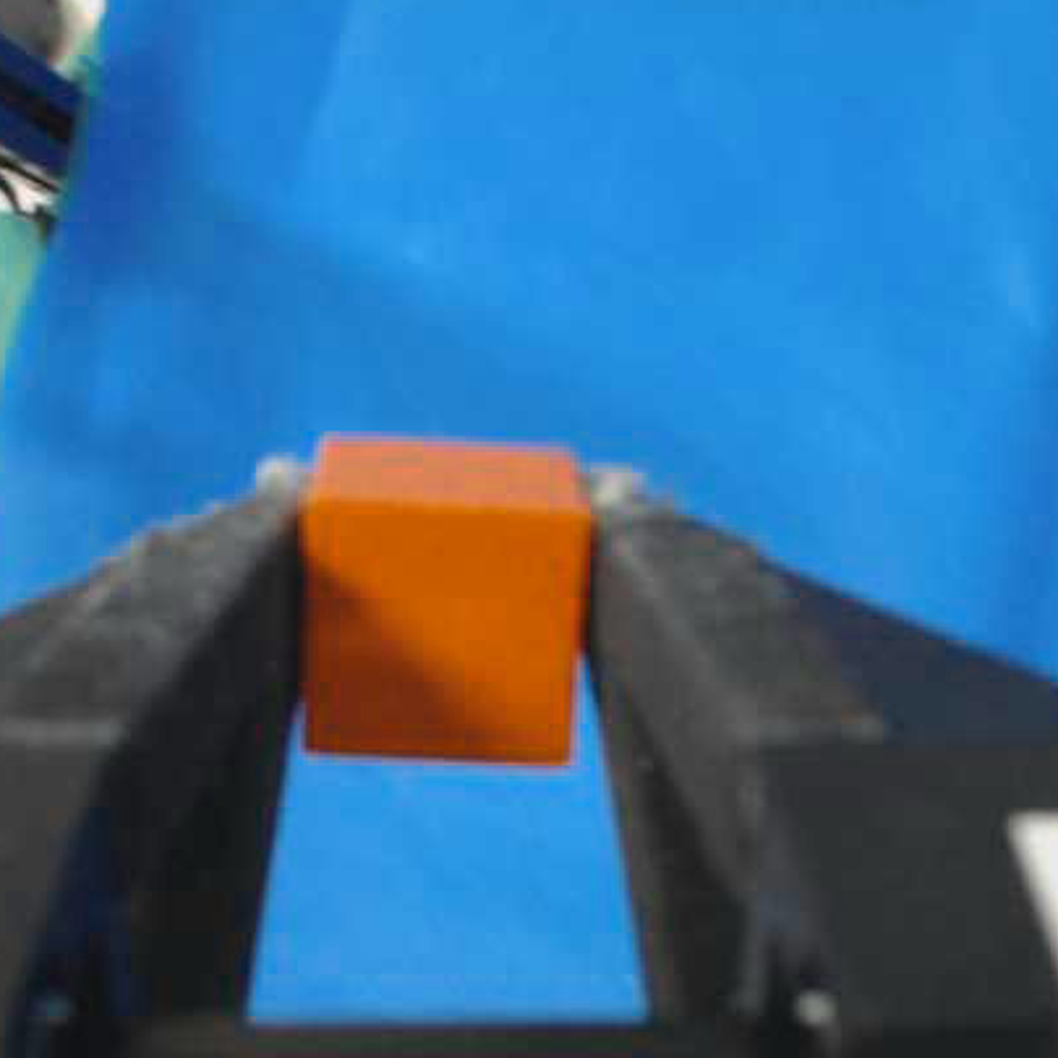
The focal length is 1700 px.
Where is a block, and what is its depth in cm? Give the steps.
Pixel: (442, 596)
Endpoints: (434, 762), (450, 443)
Size in the image = sqrt((450 - 434)**2 + (762 - 443)**2) = 319 px
True size ~ 2.9 cm
Distance from the camera = focal length * true size / size in the image = 1700 * 2.9 / 319 = 15.5 cm
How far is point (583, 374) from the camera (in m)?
0.377
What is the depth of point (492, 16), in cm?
38.5
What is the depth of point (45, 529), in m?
0.380
